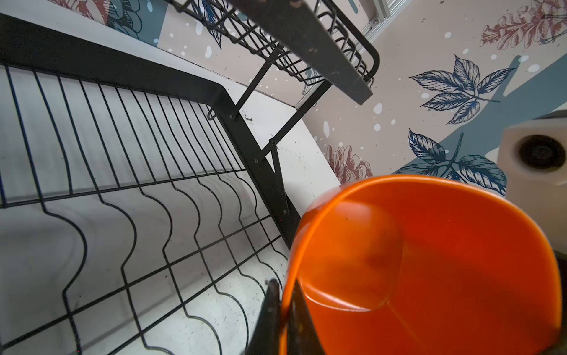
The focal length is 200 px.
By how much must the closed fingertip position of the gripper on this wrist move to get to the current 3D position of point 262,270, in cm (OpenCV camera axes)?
(-2.7, 7.4, 17.9)

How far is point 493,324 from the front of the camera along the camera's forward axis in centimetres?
10.0

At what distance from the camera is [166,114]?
0.990 feet

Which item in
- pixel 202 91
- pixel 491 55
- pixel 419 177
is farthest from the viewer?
pixel 491 55

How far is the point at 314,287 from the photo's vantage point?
0.436 feet

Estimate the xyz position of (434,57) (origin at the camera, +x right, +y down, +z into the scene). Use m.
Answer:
(0.458, -0.325, 0.599)

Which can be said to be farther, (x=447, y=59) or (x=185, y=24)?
(x=447, y=59)

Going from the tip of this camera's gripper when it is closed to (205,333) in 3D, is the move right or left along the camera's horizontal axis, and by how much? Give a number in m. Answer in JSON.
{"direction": "left", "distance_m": 0.075}

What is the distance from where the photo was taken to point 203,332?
0.195 meters

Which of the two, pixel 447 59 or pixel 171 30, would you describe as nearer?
pixel 171 30

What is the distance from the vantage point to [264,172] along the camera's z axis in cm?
34.4

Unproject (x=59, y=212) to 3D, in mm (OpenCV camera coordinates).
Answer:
(-185, 31, 165)

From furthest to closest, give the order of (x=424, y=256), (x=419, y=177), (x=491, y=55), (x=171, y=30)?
(x=491, y=55) > (x=171, y=30) > (x=424, y=256) > (x=419, y=177)

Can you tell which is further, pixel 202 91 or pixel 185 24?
pixel 185 24

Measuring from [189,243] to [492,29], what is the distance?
83.9 cm

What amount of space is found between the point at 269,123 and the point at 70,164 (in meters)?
0.454

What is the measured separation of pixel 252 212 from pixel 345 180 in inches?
21.80

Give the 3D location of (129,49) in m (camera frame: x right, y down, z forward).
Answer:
(-0.281, -0.212, 0.364)

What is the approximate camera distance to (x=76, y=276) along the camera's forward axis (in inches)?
6.06

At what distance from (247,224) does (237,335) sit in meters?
0.123

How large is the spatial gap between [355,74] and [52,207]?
268 mm

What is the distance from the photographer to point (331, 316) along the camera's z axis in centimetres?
13.1

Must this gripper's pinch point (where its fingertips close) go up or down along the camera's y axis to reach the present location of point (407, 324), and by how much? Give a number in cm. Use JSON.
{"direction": "down", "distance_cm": 4.1}

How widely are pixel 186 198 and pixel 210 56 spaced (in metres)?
0.436

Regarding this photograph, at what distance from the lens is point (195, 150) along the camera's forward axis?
0.997ft

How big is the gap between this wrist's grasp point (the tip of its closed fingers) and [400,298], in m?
0.097

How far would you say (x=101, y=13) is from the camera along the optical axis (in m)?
0.369
